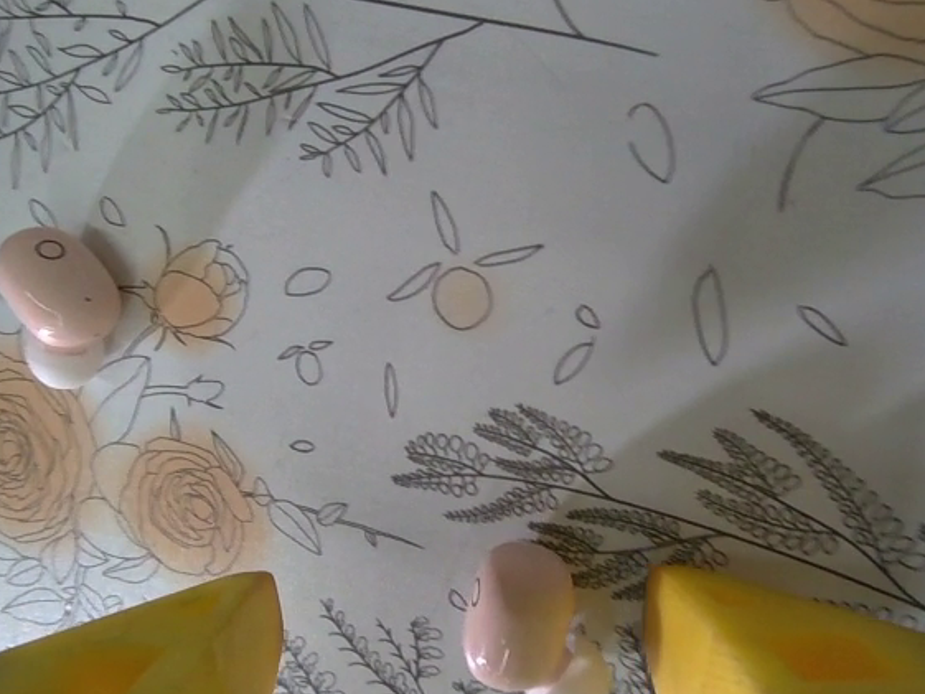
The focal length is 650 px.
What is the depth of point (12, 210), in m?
0.118
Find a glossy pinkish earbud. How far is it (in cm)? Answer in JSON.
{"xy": [521, 645], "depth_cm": 8.6}
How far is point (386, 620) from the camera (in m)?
0.109
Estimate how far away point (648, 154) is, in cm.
8.6
